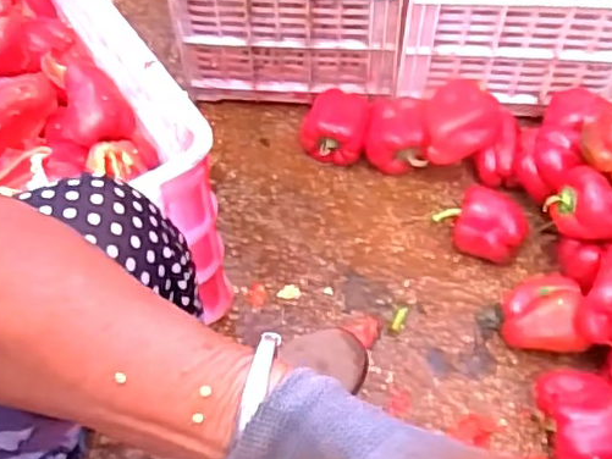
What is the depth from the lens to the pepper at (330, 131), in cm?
98.6
